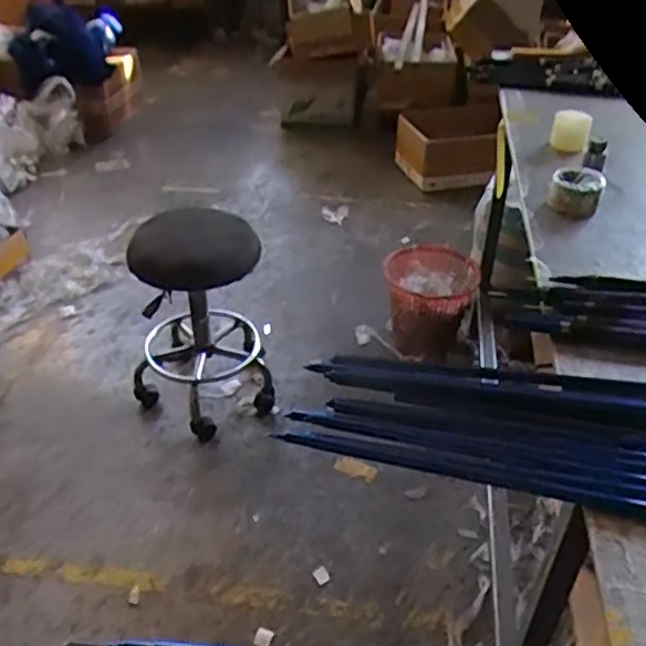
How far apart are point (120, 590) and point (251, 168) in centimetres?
190.0

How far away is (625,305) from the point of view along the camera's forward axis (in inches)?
35.43

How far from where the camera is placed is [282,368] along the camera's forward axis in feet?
6.53

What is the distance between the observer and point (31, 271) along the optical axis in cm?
221.7

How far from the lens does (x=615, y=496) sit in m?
0.67

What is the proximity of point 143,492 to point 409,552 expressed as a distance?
64.9 cm

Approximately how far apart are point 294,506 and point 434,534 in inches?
12.88

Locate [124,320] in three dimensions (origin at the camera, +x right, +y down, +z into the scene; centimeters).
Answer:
(-61.3, -0.9, 210.2)

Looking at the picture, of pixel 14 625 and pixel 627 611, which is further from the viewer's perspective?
pixel 14 625

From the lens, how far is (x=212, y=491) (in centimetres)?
161.6

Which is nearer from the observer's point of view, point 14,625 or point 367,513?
point 14,625

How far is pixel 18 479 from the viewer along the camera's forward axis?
163.7 cm

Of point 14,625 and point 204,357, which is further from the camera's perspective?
point 204,357

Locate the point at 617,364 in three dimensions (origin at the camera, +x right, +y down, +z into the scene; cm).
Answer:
(35.1, 4.9, 81.2)

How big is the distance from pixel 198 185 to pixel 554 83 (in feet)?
4.89

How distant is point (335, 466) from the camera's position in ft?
5.58

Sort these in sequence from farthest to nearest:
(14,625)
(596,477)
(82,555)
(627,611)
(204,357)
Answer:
(204,357) → (82,555) → (14,625) → (596,477) → (627,611)

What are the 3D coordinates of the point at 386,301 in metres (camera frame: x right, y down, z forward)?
(0.198, -0.067, 2.123)

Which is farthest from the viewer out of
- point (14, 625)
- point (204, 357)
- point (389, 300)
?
point (389, 300)

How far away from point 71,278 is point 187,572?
1130 millimetres

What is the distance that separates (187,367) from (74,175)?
112.7 centimetres

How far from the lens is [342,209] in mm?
2710

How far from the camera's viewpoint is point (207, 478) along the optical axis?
168.4 cm
